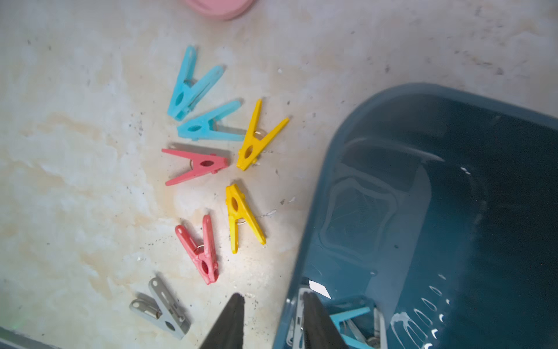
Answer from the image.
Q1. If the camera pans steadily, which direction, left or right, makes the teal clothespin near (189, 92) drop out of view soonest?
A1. right

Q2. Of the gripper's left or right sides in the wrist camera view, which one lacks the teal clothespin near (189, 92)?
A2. right

